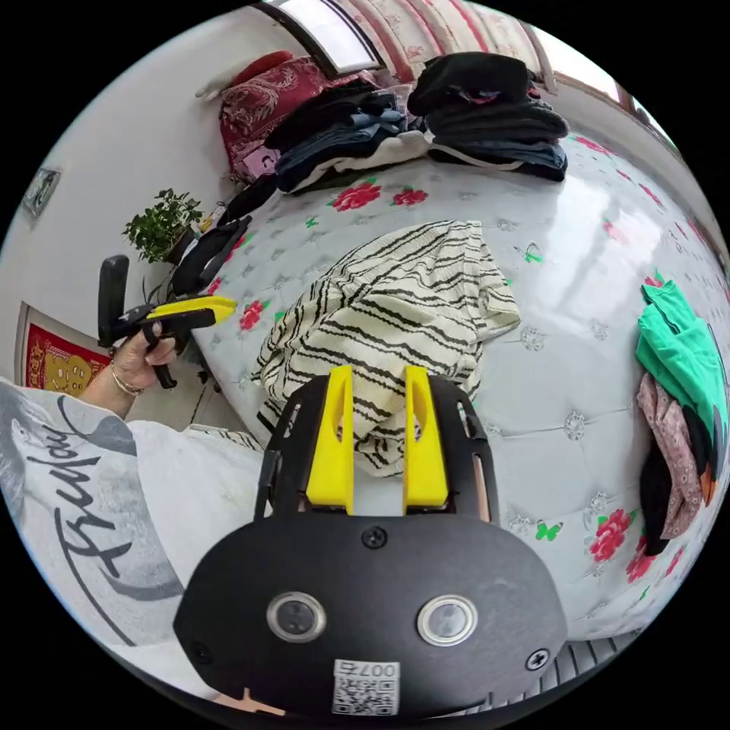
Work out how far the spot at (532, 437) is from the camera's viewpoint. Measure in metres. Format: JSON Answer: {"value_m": 0.180}
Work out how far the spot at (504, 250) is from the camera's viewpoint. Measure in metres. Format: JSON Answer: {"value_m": 0.248}
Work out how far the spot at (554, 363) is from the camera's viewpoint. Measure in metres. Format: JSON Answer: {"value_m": 0.189}
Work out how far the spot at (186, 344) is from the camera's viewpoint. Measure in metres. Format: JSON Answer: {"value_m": 1.058}
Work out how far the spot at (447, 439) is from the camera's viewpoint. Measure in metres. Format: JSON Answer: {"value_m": 0.075}
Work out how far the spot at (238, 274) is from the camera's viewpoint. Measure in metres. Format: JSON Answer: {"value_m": 0.497}
